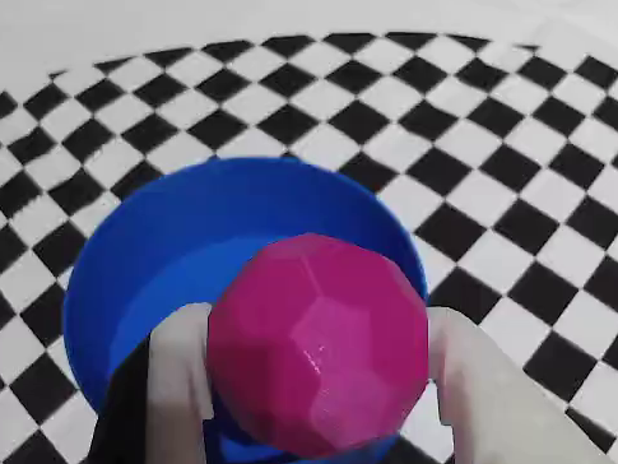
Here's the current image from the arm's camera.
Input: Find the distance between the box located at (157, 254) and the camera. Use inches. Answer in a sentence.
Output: The camera sees the box located at (157, 254) at a depth of 9.1 in.
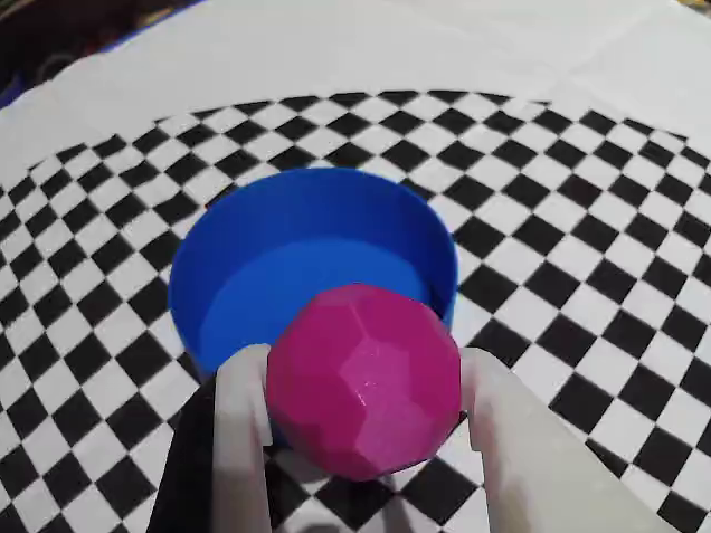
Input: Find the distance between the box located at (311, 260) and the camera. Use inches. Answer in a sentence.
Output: The camera sees the box located at (311, 260) at a depth of 10.3 in.
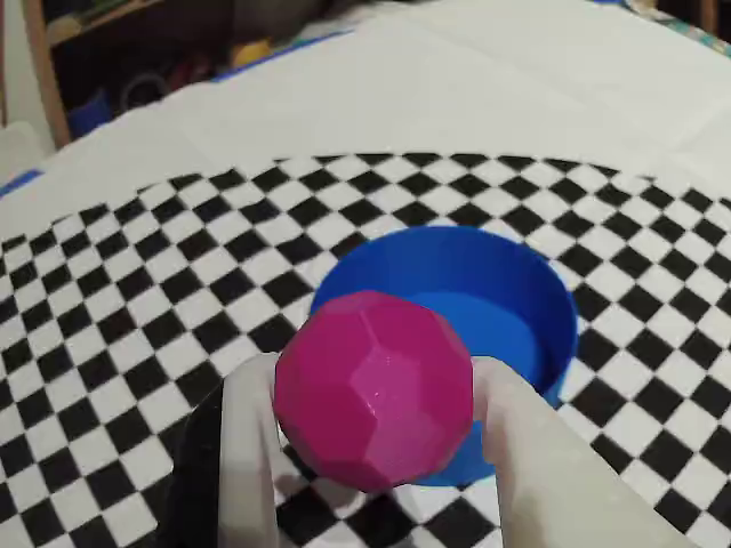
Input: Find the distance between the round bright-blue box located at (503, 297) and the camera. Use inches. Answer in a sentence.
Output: The camera sees the round bright-blue box located at (503, 297) at a depth of 11.0 in.
